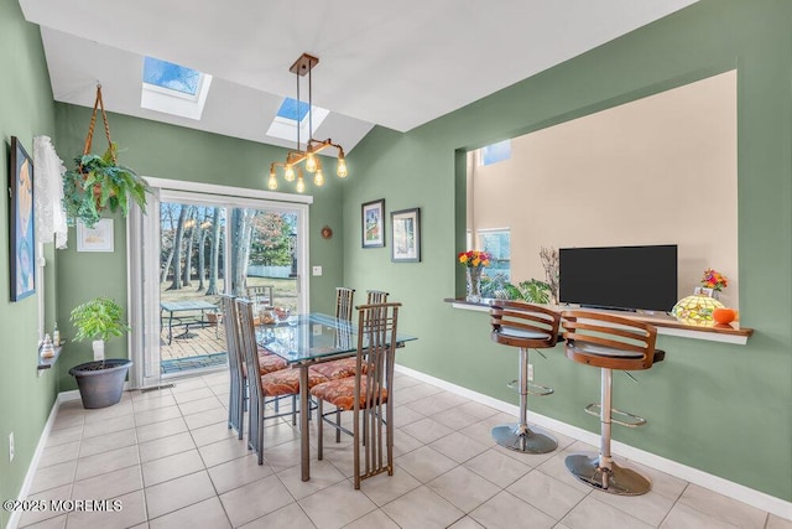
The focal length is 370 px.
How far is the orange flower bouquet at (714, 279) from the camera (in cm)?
349.0
